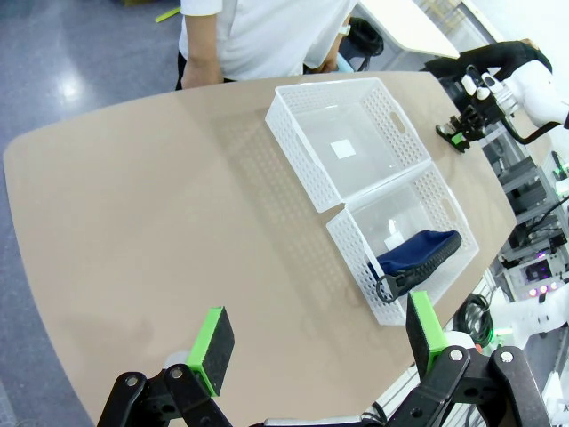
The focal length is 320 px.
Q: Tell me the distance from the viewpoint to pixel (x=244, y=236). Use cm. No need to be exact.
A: 46 centimetres.
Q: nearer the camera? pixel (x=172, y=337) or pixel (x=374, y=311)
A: Pixel (x=172, y=337).
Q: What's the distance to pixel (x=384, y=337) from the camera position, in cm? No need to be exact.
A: 50 centimetres.
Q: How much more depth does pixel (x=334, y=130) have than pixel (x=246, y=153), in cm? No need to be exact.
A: 11 centimetres.
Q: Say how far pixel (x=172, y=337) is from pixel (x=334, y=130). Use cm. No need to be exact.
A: 47 centimetres.
